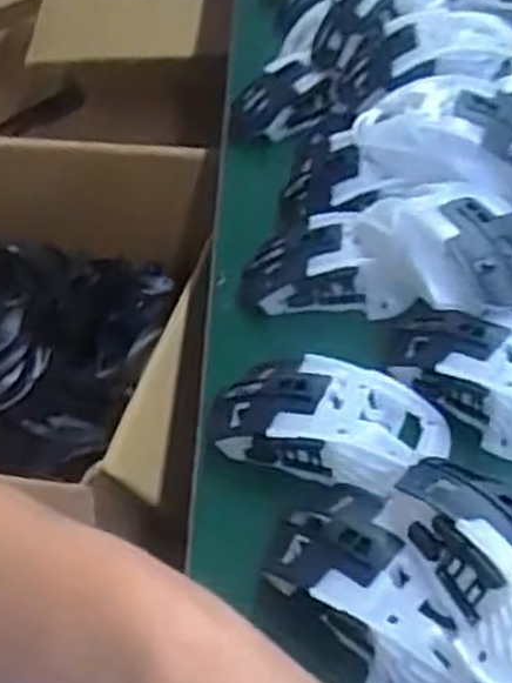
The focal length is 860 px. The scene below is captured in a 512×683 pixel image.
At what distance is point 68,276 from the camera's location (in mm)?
909

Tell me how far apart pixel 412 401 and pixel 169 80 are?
1444 millimetres

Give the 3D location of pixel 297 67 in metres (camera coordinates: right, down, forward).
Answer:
(0.031, -0.201, 0.635)

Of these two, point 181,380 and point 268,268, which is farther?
point 181,380

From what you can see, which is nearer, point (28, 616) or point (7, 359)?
point (28, 616)

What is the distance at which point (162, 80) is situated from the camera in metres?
1.745

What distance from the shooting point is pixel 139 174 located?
0.854 metres

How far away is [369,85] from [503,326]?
0.216 m

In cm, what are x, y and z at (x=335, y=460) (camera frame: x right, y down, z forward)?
(3.7, 5.5, 39.8)

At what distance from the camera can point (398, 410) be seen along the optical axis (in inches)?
16.28

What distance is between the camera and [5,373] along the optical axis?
84.1 cm

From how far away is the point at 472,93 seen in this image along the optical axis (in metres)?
0.483

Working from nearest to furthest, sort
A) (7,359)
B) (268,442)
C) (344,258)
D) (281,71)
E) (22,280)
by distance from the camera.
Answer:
(268,442) → (344,258) → (281,71) → (7,359) → (22,280)

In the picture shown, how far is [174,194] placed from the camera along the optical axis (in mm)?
860

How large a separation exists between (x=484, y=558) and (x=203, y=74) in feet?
4.817

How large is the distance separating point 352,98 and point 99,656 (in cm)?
40.5

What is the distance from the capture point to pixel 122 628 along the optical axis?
265mm

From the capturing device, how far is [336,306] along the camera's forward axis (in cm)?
49.4

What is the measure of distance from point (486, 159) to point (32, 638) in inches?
13.25

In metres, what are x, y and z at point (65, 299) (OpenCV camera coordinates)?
(-0.191, -0.043, 0.895)

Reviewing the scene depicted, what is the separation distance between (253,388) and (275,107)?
26.7cm

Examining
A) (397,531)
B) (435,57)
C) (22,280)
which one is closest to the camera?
(397,531)

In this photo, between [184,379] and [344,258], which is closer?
[344,258]
